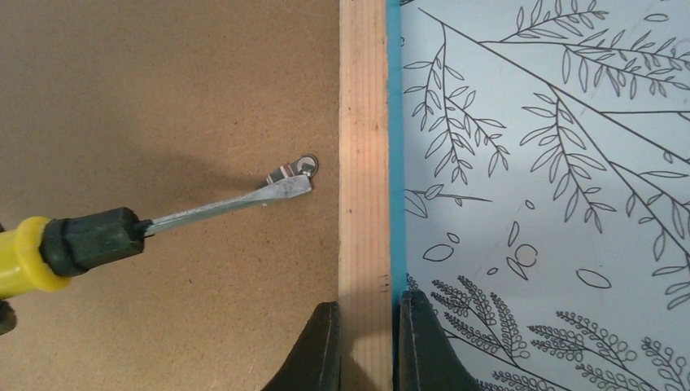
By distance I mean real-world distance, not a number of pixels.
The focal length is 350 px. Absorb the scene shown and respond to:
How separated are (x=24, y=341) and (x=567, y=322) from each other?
0.633 feet

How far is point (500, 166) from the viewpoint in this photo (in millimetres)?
100

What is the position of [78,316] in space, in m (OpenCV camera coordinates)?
(-0.102, 0.045, 0.131)

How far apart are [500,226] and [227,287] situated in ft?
0.283

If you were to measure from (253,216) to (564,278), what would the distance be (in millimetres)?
92

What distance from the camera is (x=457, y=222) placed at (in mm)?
102

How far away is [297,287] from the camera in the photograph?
106 millimetres

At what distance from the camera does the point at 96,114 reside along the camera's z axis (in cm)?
14.3

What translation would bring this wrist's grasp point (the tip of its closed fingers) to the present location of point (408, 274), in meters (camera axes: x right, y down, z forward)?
(0.017, -0.011, 0.009)

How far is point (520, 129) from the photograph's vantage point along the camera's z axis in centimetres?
10.0

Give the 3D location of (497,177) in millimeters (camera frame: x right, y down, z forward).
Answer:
(43, -6, 100)

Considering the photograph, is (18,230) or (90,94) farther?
(90,94)

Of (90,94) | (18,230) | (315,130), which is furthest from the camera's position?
(90,94)

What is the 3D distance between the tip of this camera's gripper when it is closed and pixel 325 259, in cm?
2.0

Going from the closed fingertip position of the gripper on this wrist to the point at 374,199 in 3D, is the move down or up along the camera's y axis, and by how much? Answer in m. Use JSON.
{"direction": "up", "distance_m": 0.034}

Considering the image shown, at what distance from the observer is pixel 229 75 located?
4.92 inches

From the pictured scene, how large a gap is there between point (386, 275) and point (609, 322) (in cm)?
5.7

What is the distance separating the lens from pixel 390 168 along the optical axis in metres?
0.091

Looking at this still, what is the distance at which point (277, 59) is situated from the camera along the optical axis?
0.392 feet

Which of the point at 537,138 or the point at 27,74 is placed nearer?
the point at 537,138

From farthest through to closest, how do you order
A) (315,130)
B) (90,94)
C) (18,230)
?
(90,94) → (315,130) → (18,230)

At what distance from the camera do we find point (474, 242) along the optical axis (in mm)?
100

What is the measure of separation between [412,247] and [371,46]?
59 mm

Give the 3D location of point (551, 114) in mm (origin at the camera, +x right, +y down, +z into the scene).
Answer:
(58, -24, 98)

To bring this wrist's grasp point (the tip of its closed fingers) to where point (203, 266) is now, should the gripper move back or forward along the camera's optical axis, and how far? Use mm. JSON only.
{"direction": "forward", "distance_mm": 21}

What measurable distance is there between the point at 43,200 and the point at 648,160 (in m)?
0.212
